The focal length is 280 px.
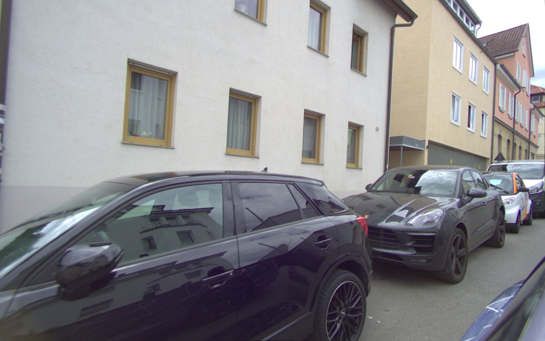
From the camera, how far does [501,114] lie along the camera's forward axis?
20163 millimetres

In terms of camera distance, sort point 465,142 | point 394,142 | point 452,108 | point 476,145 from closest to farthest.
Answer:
point 394,142 → point 452,108 → point 465,142 → point 476,145

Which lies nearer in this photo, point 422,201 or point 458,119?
point 422,201

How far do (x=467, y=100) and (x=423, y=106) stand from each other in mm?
5079

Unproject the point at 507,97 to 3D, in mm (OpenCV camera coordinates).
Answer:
(17732, -4987, 20915)

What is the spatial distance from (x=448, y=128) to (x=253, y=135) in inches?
466

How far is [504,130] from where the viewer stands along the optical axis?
817 inches

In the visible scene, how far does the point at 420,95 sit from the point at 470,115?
5.44m

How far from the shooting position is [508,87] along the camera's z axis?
68.8 ft

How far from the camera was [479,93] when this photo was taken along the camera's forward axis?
16.7m

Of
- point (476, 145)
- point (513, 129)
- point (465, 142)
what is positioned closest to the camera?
point (465, 142)

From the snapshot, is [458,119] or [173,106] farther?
[458,119]

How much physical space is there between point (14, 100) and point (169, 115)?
6.98ft

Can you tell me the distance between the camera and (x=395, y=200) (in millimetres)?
4209

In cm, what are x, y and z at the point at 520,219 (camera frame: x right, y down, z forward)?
(635, 126, 712)

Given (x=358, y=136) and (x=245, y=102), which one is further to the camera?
(x=358, y=136)

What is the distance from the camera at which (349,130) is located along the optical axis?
8.84 metres

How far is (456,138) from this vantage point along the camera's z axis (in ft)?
47.7

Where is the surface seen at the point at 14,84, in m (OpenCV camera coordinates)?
(-3.39, -1.06, 3.75)

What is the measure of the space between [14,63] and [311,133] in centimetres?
619

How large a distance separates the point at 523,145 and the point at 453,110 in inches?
665

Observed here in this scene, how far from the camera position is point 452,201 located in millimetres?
4086

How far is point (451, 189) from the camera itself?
187 inches
